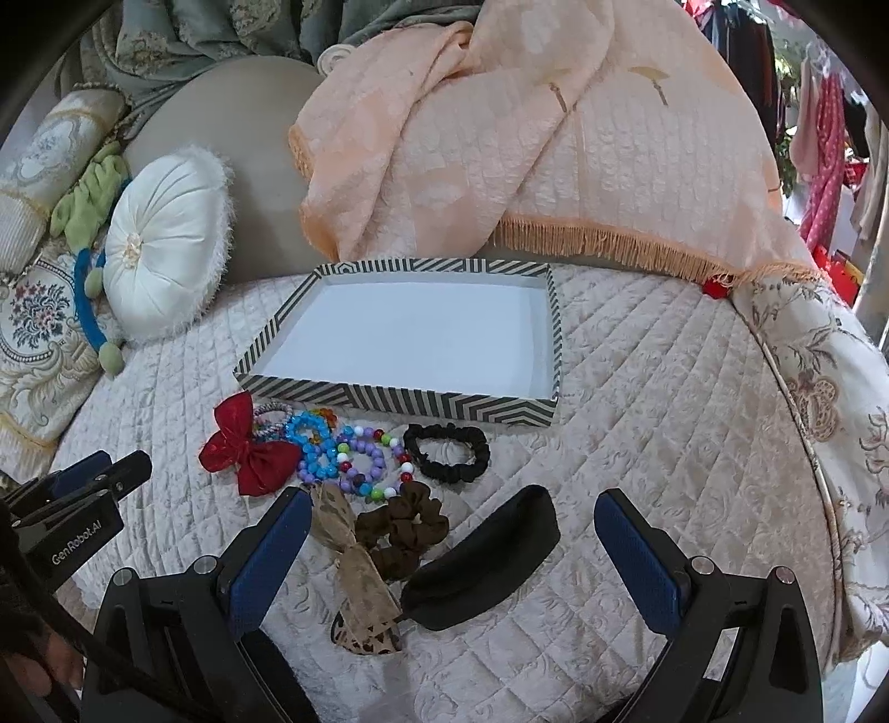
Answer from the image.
<question>What would you say the width of the black scrunchie @ (473, 437) is? I need it in cm. Roughly is fine. Just the number.</question>
<answer>6</answer>
<question>quick check: the quilted seat cushion @ (674, 410) or the peach fringed blanket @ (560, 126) closer to cam?</question>
<answer>quilted seat cushion</answer>
<question>What's the distance between the quilted seat cushion @ (674, 410) and the peach fringed blanket @ (560, 126)? I need it in cm. Roughly is fine. Just the number.</question>
<answer>38</answer>
<question>How far is it from the striped tray @ (418, 402) over to the black scrunchie @ (473, 437)? I need it in cm. Roughly is fine. Just the number.</question>
<answer>6</answer>
